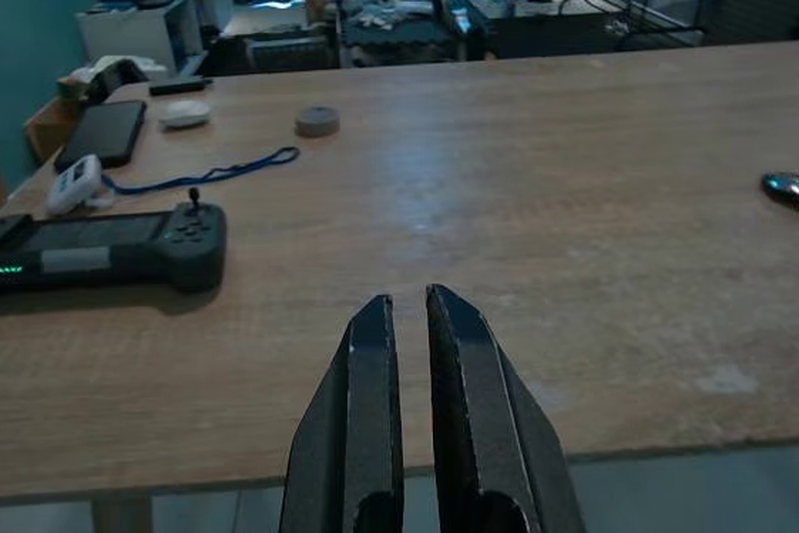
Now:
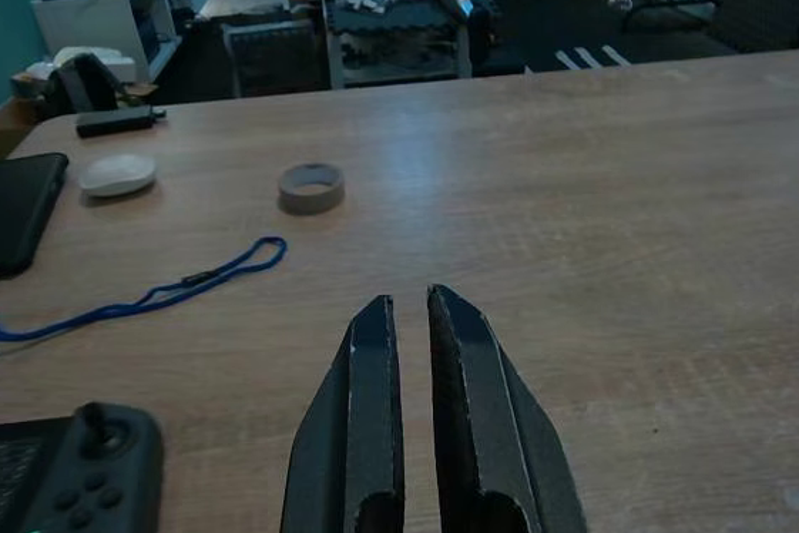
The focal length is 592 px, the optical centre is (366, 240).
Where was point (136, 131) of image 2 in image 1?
[191, 92]
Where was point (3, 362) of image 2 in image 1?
[122, 204]
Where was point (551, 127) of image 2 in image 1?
[496, 91]
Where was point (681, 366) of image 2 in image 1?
[538, 205]
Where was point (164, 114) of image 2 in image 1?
[212, 82]
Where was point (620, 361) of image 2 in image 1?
[503, 202]
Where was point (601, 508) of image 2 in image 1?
[472, 255]
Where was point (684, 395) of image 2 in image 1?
[535, 216]
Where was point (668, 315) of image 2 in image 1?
[540, 184]
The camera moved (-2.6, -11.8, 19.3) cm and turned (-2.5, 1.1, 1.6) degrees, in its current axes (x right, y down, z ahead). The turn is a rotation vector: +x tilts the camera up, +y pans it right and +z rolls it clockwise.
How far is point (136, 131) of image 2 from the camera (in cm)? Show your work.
In image 1: (191, 92)
Lens distortion: small
With the camera's turn undone = (191, 92) rotated by (2.5, -1.1, -1.6) degrees = (172, 68)
Shift in y = 68 - 131 = -63 px
Pixels from centre = 68 - 240 = -172 px
Depth = (focal length × move down - pixels from centre × move ahead) / shift = (592 × (-11.8) - (-172) × 19.3) / (-63) = (-6985.6 - (-3319.6)) / (-63) = -3666 / (-63) = 58.2 cm
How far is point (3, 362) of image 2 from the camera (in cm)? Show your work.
In image 1: (122, 204)
Lens distortion: small
With the camera's turn undone = (122, 204) rotated by (2.5, -1.1, -1.6) degrees = (106, 185)
Shift in y = 185 - 362 = -177 px
Pixels from centre = 185 - 240 = -55 px
Depth = (focal length × move down - pixels from centre × move ahead) / shift = (592 × (-11.8) - (-55) × 19.3) / (-177) = (-6985.6 - (-1061.5)) / (-177) = -5924.1 / (-177) = 33.5 cm
